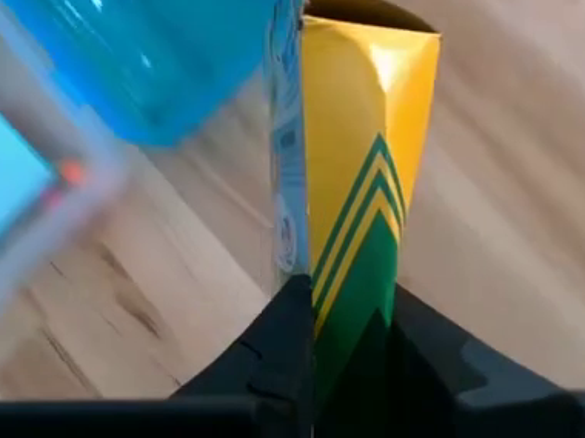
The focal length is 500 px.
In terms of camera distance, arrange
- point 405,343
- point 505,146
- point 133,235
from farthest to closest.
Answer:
point 133,235, point 505,146, point 405,343

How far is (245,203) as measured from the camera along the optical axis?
241 millimetres

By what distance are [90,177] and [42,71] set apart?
0.055 m

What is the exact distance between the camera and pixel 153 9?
262mm

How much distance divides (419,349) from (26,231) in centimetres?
23.4

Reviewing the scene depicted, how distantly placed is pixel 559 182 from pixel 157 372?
0.665 ft

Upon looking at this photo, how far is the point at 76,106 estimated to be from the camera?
0.233m

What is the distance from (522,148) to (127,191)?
190mm

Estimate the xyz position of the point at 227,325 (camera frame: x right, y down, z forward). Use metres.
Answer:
(-0.031, 0.050, 0.234)

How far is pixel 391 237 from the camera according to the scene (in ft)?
0.251

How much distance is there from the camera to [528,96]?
0.224 metres

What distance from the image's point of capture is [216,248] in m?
0.240

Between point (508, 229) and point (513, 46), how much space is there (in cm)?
8.6

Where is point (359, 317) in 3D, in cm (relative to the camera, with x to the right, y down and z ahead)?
(1.0, 1.5, 7.8)

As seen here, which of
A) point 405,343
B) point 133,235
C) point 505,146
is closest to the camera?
point 405,343

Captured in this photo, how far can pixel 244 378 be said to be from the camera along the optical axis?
0.204 feet

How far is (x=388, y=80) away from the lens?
0.075 m

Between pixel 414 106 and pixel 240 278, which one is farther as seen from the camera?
pixel 240 278

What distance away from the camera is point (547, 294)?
0.694 ft

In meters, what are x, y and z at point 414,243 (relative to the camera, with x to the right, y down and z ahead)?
(0.055, 0.011, 0.224)

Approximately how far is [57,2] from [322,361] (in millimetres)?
277

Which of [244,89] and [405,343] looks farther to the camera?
[244,89]

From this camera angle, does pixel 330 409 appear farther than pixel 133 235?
No
